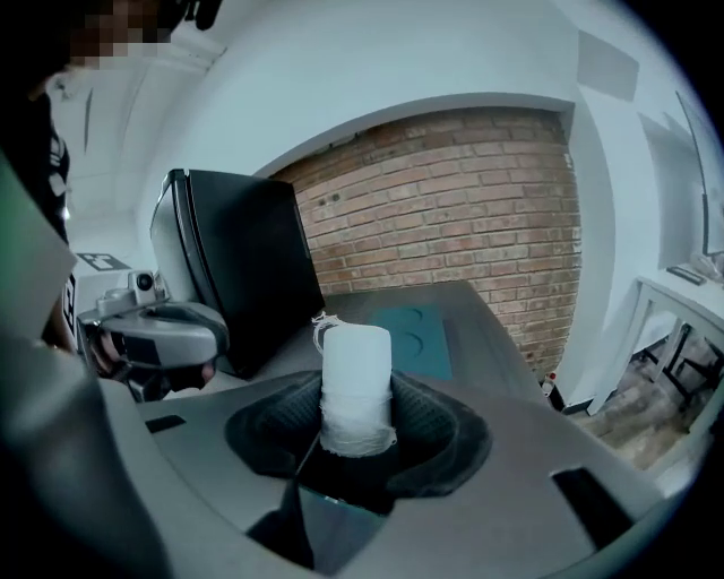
what is distance between the white roll at (356,362) and the surface at (423,160)

roughly 74.5 centimeters

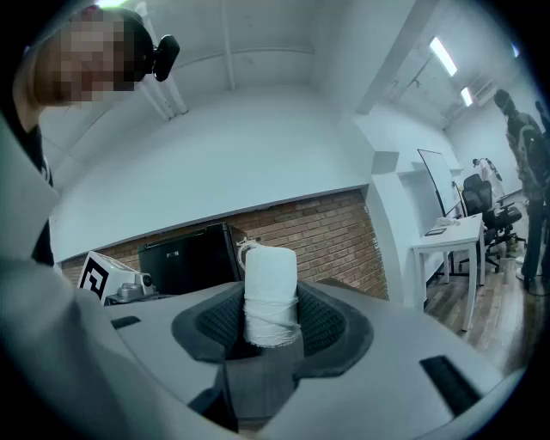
what is distance between the small white roll at (271,283) and the surface at (273,206)

roughly 98.7 centimeters

